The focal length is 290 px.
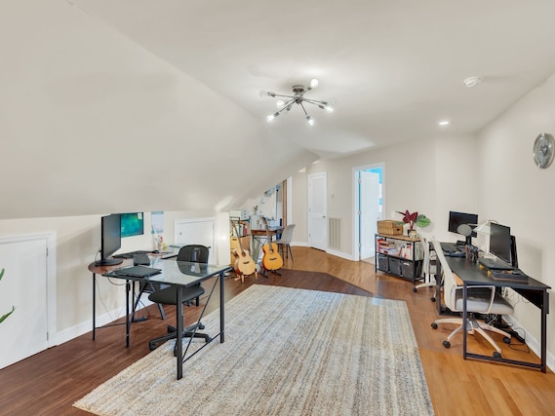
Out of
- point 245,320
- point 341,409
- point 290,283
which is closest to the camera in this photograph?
point 341,409

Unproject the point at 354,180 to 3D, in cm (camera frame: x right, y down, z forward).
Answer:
(168, -60, 633)

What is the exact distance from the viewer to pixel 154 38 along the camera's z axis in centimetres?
179

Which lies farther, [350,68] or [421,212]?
[421,212]

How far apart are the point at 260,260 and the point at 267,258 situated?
1.52ft

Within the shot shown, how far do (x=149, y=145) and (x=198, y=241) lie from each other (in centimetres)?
247

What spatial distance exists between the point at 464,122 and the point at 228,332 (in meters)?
3.89

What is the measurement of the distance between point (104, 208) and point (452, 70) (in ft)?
11.3

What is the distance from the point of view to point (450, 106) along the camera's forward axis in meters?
3.14

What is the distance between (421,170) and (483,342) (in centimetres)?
286

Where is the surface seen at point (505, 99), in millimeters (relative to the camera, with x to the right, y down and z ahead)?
(2328, -1105, 2948)

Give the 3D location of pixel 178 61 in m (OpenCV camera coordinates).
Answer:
(-0.70, -1.05, 2.11)

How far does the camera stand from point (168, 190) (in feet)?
11.9

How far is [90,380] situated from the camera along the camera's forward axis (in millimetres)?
2263

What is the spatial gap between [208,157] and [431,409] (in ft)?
10.3

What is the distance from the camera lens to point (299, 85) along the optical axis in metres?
2.50

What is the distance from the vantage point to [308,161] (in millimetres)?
6166

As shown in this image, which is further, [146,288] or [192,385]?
[146,288]

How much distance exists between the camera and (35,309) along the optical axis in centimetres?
264

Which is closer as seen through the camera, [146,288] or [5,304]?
[5,304]

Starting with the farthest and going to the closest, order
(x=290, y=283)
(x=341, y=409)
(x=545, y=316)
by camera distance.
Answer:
(x=290, y=283)
(x=545, y=316)
(x=341, y=409)

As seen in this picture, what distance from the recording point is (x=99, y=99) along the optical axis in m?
1.99

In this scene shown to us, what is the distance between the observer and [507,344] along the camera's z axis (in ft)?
8.99
